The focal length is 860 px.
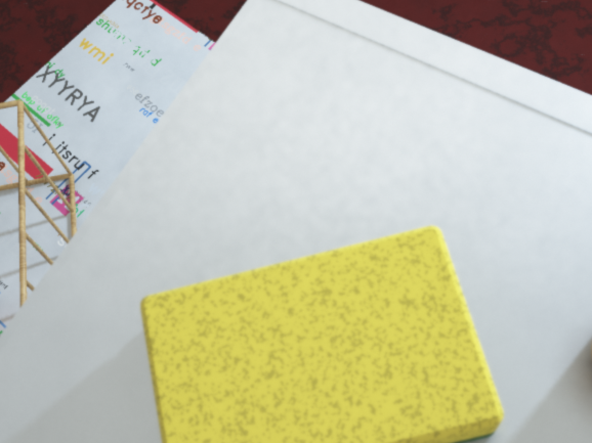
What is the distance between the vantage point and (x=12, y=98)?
108.7cm

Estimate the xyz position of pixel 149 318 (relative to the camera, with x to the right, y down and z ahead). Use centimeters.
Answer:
(-4.9, 3.2, 28.7)

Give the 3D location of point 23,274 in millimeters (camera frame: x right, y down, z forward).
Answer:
(-254, 50, 794)

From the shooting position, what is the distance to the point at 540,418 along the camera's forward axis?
28.7 cm

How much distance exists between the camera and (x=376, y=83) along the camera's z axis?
34.5 cm

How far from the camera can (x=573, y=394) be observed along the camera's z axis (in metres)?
0.29

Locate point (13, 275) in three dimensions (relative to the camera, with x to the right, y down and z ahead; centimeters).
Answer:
(-32.6, 6.3, 98.6)

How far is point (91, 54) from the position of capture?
1104 mm

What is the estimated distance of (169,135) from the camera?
343mm

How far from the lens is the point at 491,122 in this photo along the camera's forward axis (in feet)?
1.09

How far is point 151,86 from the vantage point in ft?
3.53

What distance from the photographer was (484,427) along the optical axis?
10.48 inches
